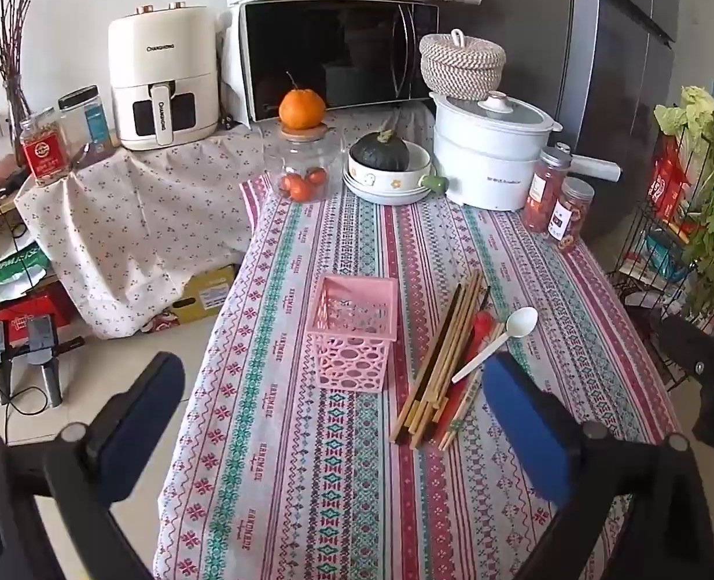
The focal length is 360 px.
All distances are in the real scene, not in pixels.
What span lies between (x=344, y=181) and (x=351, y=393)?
16.13 inches

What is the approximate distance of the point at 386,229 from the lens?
1.864ft

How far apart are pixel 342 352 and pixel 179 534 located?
22.9 cm

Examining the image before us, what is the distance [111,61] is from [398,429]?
78.0cm

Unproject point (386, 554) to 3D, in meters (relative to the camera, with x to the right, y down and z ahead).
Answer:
(0.029, 0.224, 0.238)

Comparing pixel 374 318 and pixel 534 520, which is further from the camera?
pixel 374 318

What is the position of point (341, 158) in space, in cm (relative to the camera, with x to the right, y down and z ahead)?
(-2.8, -24.4, 63.1)

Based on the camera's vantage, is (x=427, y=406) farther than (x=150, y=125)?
No

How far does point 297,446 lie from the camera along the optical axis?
0.315 m

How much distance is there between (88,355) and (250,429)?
2.199 feet

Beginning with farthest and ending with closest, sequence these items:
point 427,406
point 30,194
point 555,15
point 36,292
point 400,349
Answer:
point 36,292, point 555,15, point 30,194, point 400,349, point 427,406

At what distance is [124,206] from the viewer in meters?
0.604

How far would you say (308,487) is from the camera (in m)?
0.284

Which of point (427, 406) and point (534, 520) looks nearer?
point (534, 520)

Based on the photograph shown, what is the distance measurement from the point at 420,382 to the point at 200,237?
0.608m

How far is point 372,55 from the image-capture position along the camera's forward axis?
0.635 m

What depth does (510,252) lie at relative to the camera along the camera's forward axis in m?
0.534

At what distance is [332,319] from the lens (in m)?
0.385

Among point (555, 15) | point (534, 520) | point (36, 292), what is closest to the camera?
point (534, 520)

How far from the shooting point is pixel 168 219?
0.680 m

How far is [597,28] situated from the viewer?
44.9 cm

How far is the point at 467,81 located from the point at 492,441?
1.833ft

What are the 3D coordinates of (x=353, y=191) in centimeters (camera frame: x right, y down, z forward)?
(-0.6, -17.4, 61.6)
